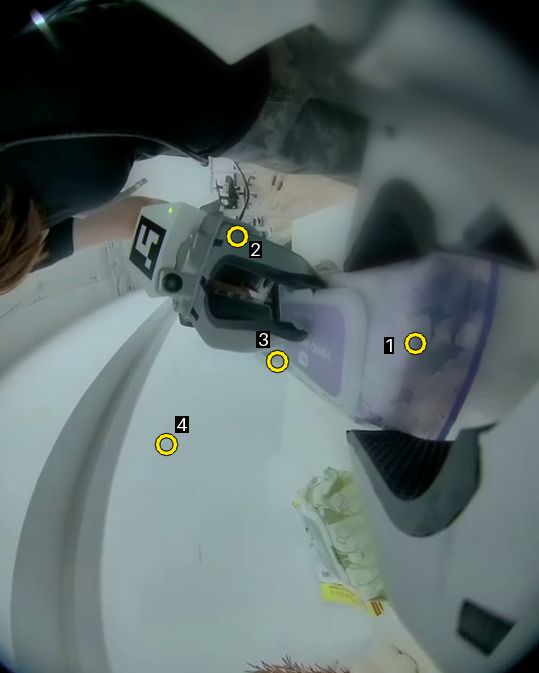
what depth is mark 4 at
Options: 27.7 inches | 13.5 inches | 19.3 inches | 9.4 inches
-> 19.3 inches
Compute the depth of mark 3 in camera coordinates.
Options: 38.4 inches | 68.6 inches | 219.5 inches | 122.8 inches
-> 38.4 inches
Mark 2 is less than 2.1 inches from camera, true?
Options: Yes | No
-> No
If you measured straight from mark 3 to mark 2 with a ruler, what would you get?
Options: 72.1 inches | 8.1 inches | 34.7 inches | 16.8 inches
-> 34.7 inches
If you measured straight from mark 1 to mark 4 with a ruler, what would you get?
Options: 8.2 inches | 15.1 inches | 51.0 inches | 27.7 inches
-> 27.7 inches
